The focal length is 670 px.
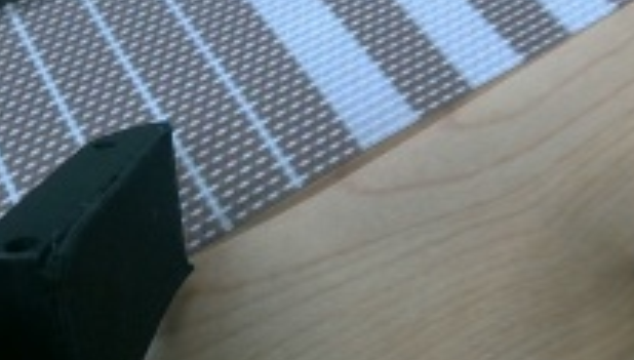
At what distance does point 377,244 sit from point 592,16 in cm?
6.1

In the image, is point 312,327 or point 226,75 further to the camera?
point 226,75

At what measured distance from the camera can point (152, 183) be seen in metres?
0.088

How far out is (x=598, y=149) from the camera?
110mm

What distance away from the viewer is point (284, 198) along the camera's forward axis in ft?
0.361

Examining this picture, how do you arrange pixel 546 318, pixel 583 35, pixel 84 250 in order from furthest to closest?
pixel 583 35 → pixel 546 318 → pixel 84 250

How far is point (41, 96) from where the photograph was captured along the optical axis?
122 mm

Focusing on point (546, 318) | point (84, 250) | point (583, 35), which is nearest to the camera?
point (84, 250)

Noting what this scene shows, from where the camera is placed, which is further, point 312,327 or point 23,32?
point 23,32

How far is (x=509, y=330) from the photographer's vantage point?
0.098 meters

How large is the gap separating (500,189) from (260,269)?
4.1cm

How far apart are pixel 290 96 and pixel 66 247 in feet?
0.191

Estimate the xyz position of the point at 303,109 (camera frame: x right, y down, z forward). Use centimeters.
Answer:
(-0.2, -1.2, 11.7)

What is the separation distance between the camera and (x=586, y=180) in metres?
0.108

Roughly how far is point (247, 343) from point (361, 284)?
1.9cm

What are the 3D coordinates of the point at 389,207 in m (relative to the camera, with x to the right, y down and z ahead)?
(0.012, 0.005, 0.108)

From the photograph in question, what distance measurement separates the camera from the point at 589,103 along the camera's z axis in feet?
0.374

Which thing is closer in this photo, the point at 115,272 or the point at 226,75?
the point at 115,272

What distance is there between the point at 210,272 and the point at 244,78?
0.117ft

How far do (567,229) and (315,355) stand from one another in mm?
45

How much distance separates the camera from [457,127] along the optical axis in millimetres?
114

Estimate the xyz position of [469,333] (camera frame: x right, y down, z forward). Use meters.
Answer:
(0.023, 0.023, 0.098)

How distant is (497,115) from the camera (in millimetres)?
114
